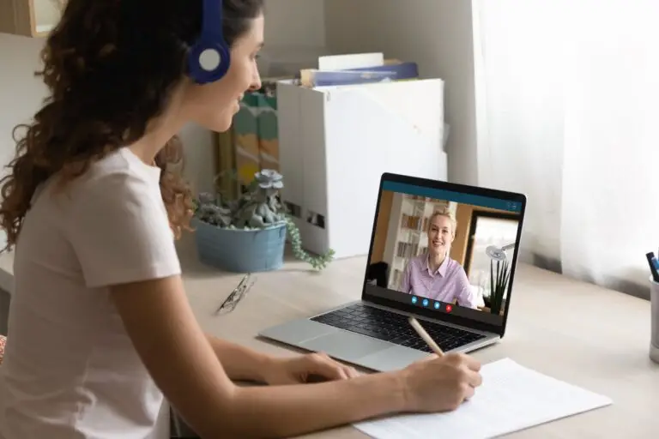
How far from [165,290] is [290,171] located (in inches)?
38.1

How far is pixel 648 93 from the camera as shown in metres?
1.44

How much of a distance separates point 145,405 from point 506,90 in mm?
978

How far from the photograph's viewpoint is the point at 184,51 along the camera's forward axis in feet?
3.31

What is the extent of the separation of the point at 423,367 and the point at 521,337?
11.4 inches

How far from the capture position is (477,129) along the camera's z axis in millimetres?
1821

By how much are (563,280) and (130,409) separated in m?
0.89

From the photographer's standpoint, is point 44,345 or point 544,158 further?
point 544,158

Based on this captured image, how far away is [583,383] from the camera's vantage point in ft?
3.95

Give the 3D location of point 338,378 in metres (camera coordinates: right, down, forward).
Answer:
(0.01, 0.21, 1.19)

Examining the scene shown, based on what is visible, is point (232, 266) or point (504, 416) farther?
point (232, 266)

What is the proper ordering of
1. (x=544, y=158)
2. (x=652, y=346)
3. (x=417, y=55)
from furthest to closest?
(x=417, y=55)
(x=544, y=158)
(x=652, y=346)

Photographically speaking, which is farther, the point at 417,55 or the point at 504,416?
the point at 417,55

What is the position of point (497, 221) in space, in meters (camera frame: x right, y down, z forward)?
(0.26, 0.00, 1.41)

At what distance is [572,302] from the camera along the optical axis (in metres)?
1.54

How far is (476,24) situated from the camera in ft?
5.78

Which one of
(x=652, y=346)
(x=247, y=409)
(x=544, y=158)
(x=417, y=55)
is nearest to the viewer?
(x=247, y=409)

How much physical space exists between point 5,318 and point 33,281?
3.28 feet

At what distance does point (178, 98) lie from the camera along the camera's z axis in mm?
1065

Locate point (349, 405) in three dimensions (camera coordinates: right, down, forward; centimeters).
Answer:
(2, 22, 109)

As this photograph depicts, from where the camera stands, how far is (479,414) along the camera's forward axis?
111 cm

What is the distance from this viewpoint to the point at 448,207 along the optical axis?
146cm

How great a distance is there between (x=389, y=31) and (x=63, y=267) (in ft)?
4.26
